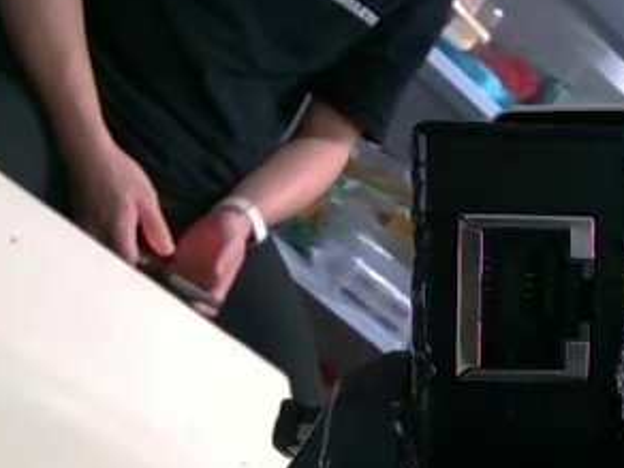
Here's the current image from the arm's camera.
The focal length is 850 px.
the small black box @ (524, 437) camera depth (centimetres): 7.8
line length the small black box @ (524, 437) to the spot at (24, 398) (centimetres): 39.1
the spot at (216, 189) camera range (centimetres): 107.0
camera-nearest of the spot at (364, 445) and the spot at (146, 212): spot at (364, 445)
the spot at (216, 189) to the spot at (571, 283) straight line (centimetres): 100.1
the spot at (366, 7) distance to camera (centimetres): 103.0
